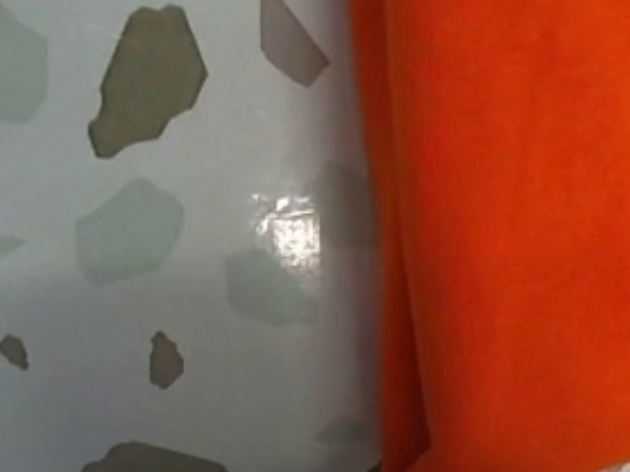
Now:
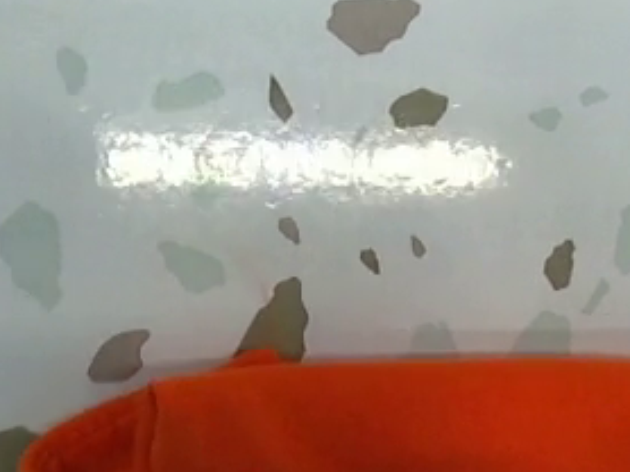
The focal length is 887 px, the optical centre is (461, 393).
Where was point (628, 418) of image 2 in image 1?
out of view
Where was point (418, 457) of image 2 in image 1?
out of view
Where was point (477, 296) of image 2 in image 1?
out of view
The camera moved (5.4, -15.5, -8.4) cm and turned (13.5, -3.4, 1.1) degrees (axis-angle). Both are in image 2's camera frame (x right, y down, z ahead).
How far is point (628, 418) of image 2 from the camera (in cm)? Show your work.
Same point in image 1: out of view, so can't triangulate
Estimated depth ~ 21.4 cm
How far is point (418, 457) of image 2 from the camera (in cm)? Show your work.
Same point in image 1: out of view, so can't triangulate
Estimated depth ~ 19.3 cm
